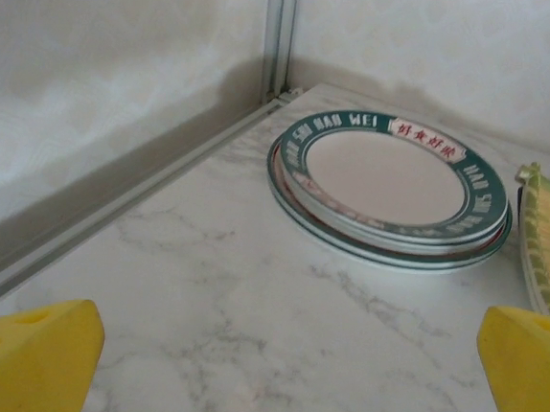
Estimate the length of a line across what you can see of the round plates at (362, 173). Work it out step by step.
True span ≈ 17.4 cm
Endpoints: (279, 147), (506, 218)
Span in the image = √((506 − 279)² + (218 − 147)²) = 238 px
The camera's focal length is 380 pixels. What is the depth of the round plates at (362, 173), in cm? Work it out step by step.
Depth = focal length × true span / span in the image = 380 × 17.4 / 238 = 27.8 cm
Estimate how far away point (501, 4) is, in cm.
39.4
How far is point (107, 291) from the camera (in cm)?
22.8
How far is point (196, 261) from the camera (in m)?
0.255
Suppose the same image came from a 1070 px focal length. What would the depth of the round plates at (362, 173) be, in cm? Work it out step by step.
Depth = focal length × true span / span in the image = 1070 × 17.4 / 238 = 78.2 cm
